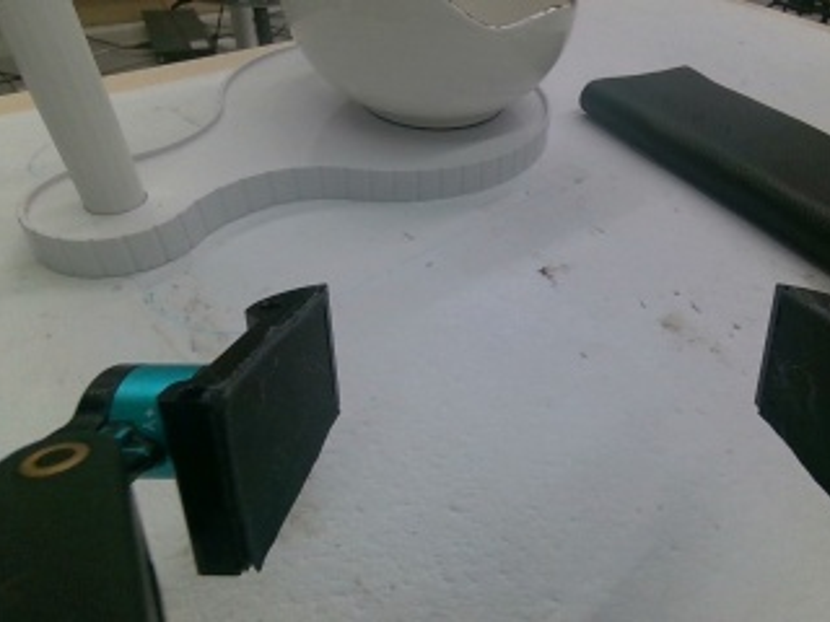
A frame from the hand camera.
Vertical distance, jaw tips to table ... 0.058 m
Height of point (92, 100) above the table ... 0.052 m
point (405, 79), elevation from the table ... 0.045 m
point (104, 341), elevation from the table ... 0.000 m
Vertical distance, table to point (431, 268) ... 0.000 m
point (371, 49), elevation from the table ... 0.057 m
